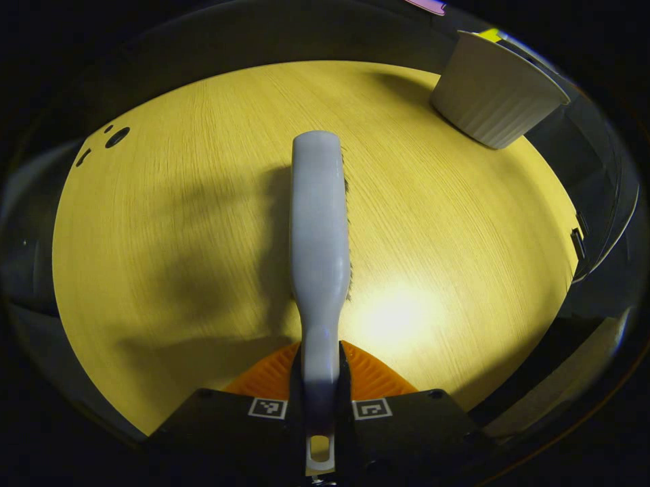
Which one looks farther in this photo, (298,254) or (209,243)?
(209,243)

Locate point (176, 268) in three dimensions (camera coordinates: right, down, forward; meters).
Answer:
(-0.115, 0.022, 0.139)

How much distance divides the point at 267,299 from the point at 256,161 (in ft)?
0.44

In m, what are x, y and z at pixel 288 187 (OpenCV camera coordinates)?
(-0.031, -0.053, 0.173)

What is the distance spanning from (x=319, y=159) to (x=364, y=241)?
0.08 m

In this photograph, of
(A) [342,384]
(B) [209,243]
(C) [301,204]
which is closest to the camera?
(A) [342,384]

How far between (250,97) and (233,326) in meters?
0.29

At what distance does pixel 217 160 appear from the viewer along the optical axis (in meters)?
0.17

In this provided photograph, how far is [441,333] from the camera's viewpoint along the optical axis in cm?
15.5

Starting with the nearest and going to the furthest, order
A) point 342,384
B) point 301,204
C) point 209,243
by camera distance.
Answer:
1. point 342,384
2. point 301,204
3. point 209,243

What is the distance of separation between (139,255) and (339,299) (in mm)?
169

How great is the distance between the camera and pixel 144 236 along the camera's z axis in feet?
0.46

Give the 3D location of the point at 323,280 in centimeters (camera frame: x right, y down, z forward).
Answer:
(-0.1, 2.1, 10.8)

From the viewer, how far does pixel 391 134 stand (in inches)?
8.63

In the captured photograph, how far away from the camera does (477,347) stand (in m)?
0.15

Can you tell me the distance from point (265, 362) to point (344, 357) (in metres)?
0.04

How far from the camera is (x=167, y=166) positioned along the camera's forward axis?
162mm

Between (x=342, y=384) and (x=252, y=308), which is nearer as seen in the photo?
(x=342, y=384)

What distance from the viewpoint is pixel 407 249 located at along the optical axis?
0.568ft

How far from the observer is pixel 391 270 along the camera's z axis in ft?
0.54

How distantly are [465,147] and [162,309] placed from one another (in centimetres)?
42.5

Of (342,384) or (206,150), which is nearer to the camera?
(342,384)

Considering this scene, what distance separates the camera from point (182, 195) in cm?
15.6
